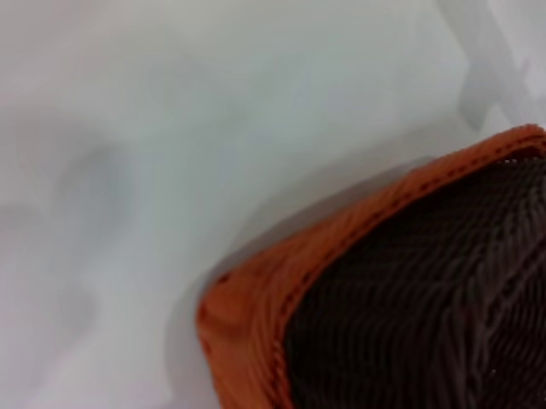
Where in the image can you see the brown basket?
(426, 298)

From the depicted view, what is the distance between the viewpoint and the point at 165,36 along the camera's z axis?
25.2 cm

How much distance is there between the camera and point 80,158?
9.09 inches

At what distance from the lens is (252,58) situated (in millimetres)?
285

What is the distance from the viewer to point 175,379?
0.890 ft

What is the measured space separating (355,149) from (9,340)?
22.8 centimetres

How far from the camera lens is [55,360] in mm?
231

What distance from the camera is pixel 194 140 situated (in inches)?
10.43

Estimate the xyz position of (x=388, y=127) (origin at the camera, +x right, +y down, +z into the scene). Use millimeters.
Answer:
(78, -56, 366)

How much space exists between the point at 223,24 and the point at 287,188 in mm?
99

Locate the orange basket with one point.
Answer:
(252, 298)

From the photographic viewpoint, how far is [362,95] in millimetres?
345

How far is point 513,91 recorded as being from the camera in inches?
18.92

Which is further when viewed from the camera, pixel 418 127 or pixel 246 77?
pixel 418 127

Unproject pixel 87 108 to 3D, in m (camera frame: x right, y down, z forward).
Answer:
(-0.085, -0.043, 0.232)

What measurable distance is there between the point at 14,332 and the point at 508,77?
1.444 feet

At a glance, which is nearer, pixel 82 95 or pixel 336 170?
pixel 82 95

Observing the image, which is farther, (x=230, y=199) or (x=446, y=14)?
(x=446, y=14)

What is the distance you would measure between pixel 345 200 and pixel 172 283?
0.134 m
